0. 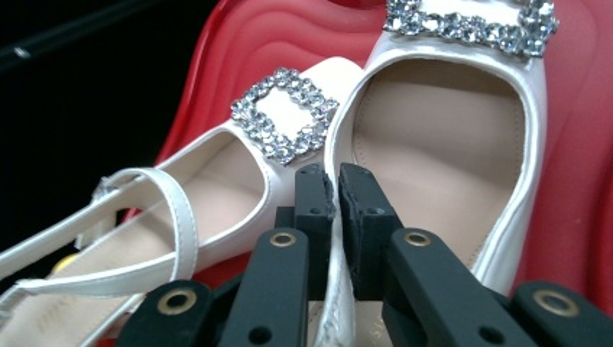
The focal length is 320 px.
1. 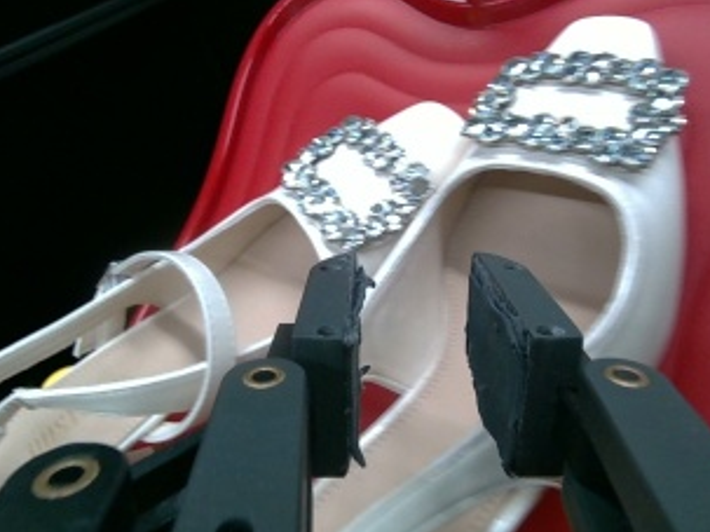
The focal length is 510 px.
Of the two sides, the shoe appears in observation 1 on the right.
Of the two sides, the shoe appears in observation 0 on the left.
